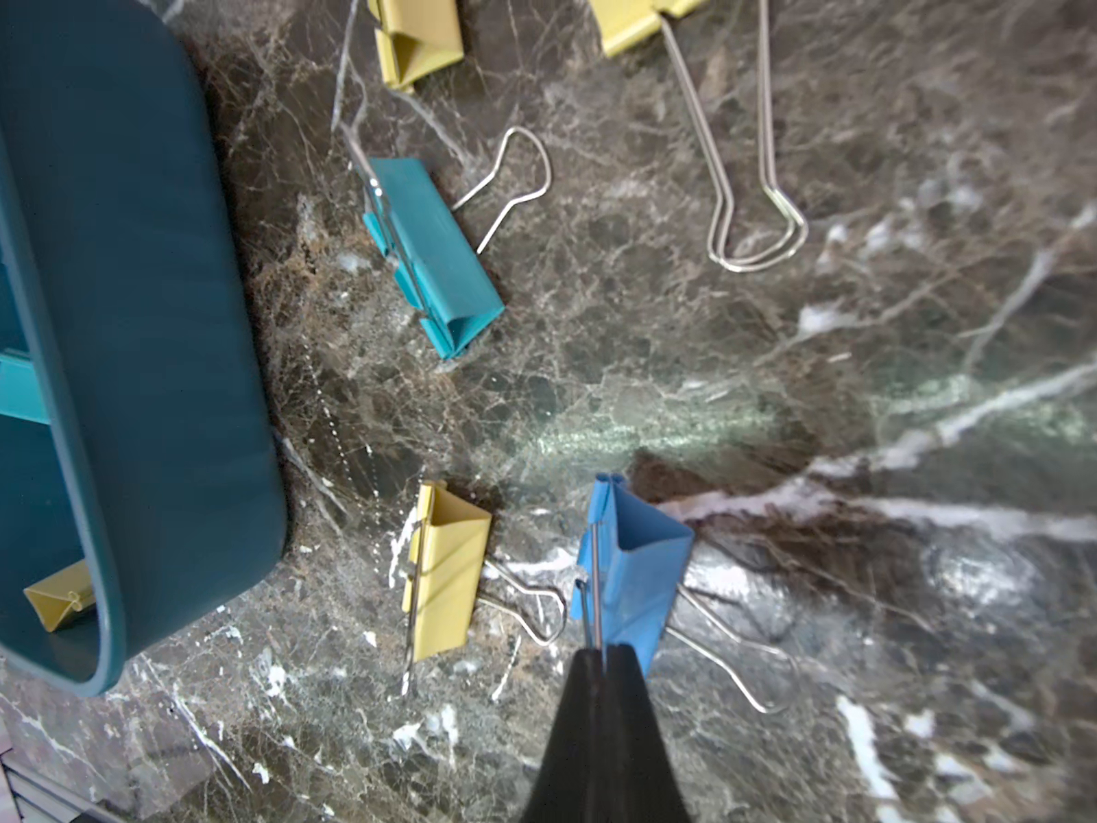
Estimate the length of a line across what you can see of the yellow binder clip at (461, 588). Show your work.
Actual span ≈ 4.8 cm
Opposite edges: (405, 587), (557, 591)
Apparent span = √((557 − 405)² + (591 − 587)²) = 152 px
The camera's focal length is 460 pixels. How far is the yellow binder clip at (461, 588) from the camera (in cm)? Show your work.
Depth = focal length × actual span ÷ apparent span = 460 × 4.8 ÷ 152 = 14.5 cm
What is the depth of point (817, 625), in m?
0.118
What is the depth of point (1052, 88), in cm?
8.4
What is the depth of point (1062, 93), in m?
0.084
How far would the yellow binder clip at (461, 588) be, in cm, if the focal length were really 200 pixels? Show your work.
Depth = focal length × actual span ÷ apparent span = 200 × 4.8 ÷ 152 = 6.3 cm
